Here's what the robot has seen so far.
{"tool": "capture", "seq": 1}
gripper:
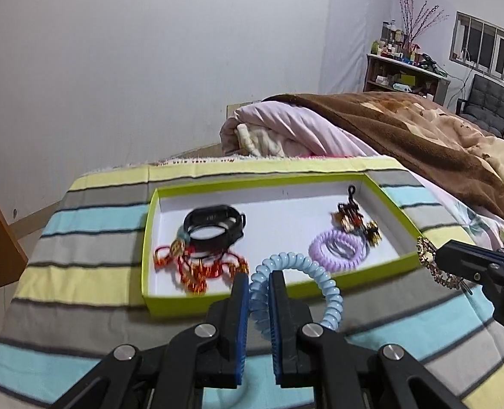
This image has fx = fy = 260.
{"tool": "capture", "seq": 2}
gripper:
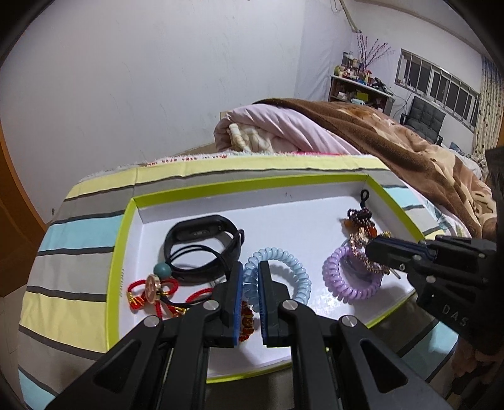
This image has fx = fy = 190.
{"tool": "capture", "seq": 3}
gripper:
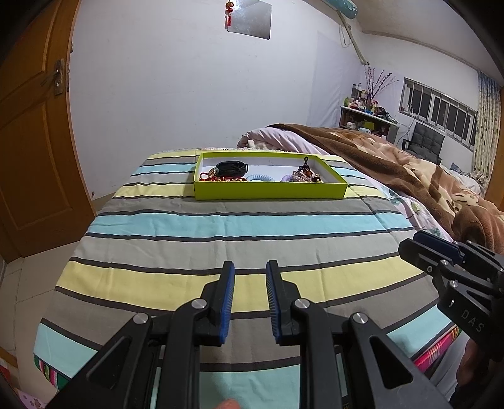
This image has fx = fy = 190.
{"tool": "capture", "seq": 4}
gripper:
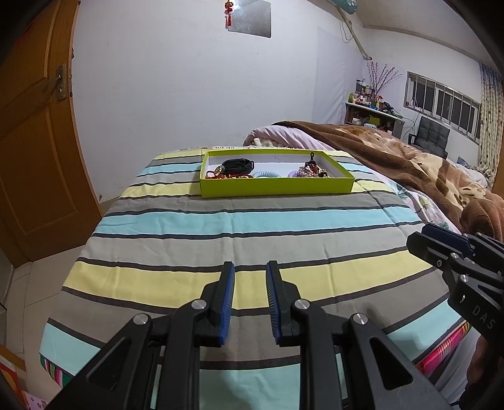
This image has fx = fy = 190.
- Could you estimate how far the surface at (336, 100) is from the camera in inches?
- About 72.1 in.
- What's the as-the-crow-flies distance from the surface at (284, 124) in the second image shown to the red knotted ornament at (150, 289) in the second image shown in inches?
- About 19.0 in.
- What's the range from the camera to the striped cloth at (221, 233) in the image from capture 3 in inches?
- About 9.9 in.
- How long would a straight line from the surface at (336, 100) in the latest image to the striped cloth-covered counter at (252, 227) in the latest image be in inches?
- About 92.6 in.
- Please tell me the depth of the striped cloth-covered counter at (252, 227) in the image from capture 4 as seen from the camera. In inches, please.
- About 10.1 in.
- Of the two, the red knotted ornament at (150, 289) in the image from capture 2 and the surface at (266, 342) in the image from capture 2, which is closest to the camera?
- The surface at (266, 342) in the image from capture 2.
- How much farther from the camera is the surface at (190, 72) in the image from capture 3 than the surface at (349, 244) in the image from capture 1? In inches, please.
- 28.3 in.
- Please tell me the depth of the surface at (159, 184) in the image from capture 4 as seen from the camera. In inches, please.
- About 13.7 in.
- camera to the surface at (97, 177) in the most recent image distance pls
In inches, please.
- About 39.0 in.
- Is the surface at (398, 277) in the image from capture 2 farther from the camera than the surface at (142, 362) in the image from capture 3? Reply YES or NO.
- YES.
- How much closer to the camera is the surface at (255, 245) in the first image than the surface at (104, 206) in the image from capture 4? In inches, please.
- 32.1 in.
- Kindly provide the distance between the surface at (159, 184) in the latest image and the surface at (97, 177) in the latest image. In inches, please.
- About 42.6 in.
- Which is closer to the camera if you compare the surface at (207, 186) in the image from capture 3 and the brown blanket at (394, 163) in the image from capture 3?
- The surface at (207, 186) in the image from capture 3.
